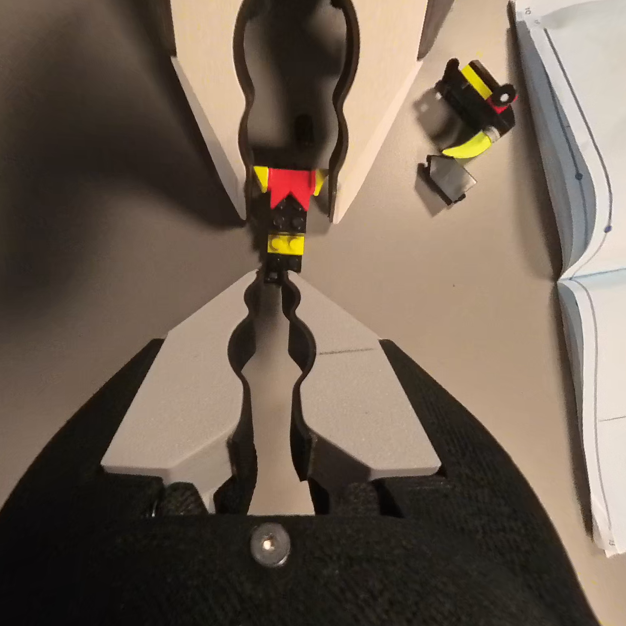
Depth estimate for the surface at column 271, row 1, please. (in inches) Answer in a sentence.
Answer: Seen from the camera, the surface at column 271, row 1 lies at a depth of 5.9 inches.
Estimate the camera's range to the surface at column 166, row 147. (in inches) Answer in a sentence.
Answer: The z-distance from the camera to the surface at column 166, row 147 is 5.8 inches.
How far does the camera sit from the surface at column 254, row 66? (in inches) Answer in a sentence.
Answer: The surface at column 254, row 66 has a depth from the camera of 6.0 inches.
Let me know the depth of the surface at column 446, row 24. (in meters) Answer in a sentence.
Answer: Seen from the camera, the surface at column 446, row 24 lies at a depth of 0.164 meters.
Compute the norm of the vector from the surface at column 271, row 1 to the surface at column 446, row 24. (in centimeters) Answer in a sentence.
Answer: Measured point to point, the surface at column 271, row 1 and the surface at column 446, row 24 are 8.1 centimeters apart.
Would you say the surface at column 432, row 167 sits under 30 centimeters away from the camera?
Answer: Yes.
